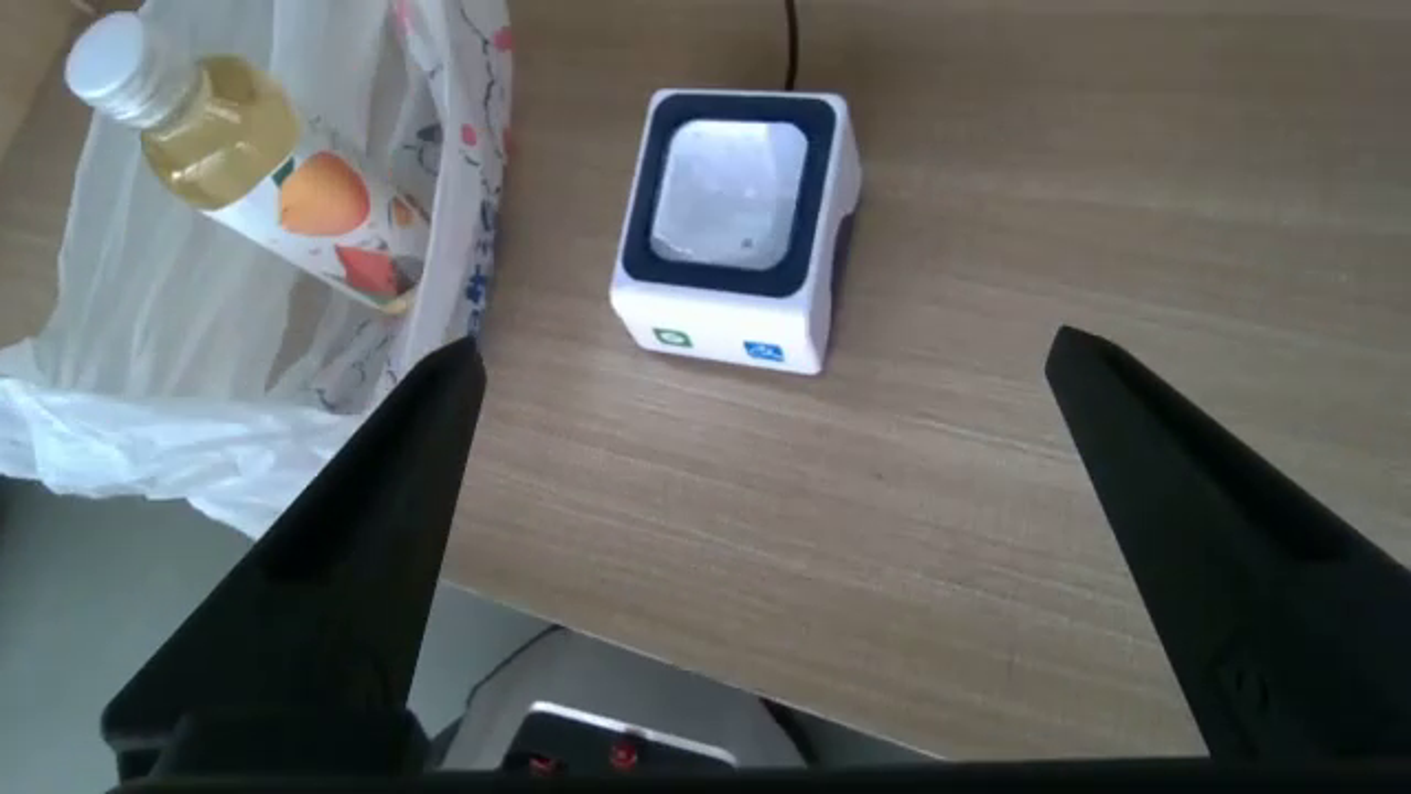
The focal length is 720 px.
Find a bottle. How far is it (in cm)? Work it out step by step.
Pixel: (252, 162)
Edge pixels: (214, 219), (287, 98)
Size in pixels = sqrt((287 - 214)**2 + (219 - 98)**2) = 141 px
Real size ~ 6.3 cm
Distance from the camera = focal length * real size / size in pixels = 720 * 6.3 / 141 = 32.2 cm
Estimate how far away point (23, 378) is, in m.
0.279
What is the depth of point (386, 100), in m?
0.470
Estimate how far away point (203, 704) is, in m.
0.063
